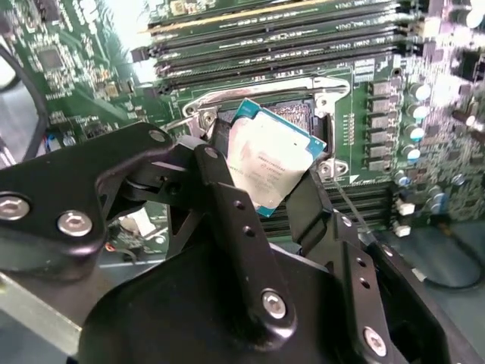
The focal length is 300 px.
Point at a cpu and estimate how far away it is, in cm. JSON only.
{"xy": [274, 161], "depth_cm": 14.9}
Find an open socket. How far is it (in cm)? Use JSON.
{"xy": [299, 113], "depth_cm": 18.7}
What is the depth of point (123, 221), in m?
0.23
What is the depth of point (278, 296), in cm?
6.7
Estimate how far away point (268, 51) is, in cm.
16.8
